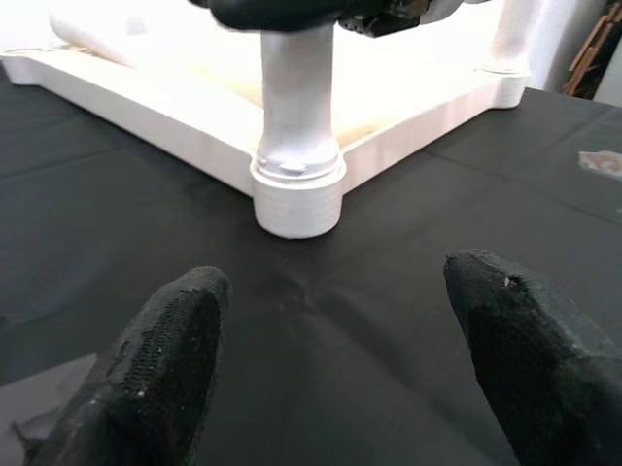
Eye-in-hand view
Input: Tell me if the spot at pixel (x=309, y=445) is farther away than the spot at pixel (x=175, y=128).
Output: no
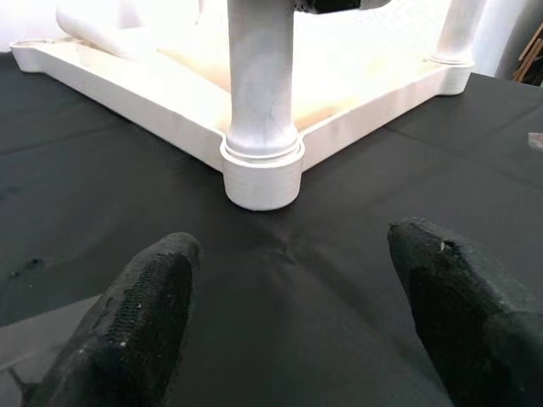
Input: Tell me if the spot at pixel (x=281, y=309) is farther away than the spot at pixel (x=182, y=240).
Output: yes
